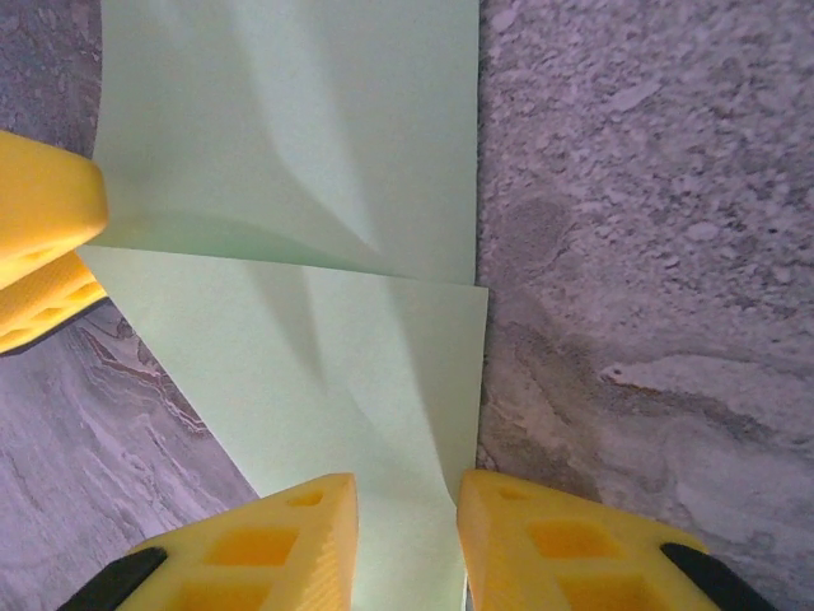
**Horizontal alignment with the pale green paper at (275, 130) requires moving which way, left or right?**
Left

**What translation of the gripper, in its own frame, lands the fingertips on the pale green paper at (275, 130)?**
Left: 1.1 in; up: 2.4 in; forward: 1.4 in

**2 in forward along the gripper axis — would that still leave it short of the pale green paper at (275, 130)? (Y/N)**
N

